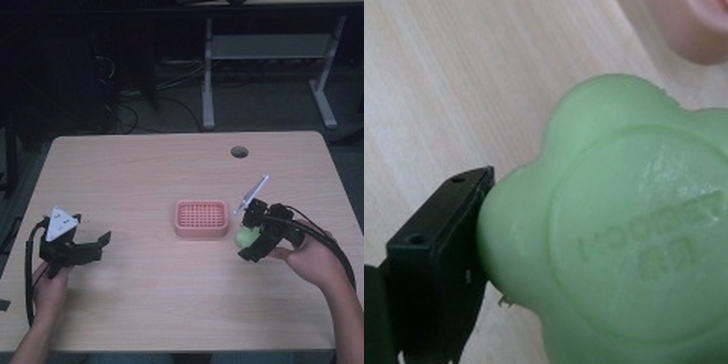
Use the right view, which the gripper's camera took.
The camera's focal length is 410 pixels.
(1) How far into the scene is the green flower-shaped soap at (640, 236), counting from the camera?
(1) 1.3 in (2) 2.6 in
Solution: 2
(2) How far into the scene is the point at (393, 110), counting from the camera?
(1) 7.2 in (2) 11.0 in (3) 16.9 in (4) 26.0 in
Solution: 1
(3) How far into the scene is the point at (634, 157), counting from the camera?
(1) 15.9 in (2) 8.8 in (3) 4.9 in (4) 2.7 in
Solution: 4
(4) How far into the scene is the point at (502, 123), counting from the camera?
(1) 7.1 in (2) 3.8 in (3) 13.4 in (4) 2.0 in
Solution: 1
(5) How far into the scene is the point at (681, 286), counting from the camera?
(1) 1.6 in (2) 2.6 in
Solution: 2
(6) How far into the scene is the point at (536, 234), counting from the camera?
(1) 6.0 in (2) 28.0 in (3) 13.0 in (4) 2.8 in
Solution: 4
